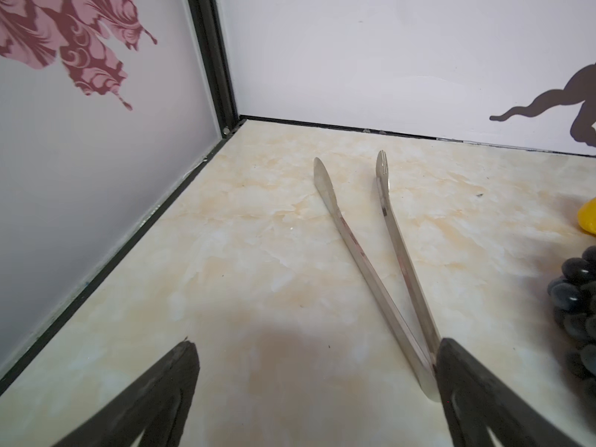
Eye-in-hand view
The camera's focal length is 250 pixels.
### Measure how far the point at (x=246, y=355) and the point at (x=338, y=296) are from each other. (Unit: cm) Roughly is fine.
8

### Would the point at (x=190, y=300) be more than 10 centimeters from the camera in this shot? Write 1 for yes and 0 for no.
1

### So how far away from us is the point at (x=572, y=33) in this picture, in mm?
296

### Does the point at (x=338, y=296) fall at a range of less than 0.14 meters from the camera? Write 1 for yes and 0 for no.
0

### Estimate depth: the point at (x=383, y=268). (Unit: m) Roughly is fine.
0.23

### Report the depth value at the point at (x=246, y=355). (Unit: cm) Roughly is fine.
19

